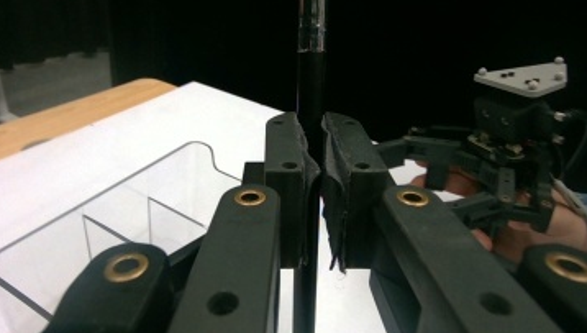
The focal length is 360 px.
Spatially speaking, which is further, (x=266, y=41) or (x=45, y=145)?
(x=266, y=41)

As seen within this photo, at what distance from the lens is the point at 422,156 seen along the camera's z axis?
1.013 feet

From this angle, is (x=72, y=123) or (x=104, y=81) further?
(x=104, y=81)

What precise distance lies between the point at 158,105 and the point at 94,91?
1.577 metres

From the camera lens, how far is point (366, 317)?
26.3cm

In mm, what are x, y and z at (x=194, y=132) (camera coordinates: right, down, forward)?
(-125, -43, 445)

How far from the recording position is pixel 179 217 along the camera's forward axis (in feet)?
0.675

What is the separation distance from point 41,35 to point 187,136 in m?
1.986

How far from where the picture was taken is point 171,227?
20.9 centimetres

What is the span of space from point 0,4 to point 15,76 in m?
0.344

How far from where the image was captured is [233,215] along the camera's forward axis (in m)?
0.069

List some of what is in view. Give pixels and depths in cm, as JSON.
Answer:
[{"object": "container", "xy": [102, 209], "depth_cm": 17.6}, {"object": "pen", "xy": [312, 18], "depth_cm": 9.6}]

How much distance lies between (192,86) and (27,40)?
1826 mm

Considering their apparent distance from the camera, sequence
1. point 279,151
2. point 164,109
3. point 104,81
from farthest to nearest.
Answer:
point 104,81, point 164,109, point 279,151

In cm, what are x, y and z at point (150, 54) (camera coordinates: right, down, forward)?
(-47.9, -37.2, 116.5)

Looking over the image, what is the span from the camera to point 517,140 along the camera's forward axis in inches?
10.51

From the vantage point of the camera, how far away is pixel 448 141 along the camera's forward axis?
30.6 cm

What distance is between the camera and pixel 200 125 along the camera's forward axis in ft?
1.522
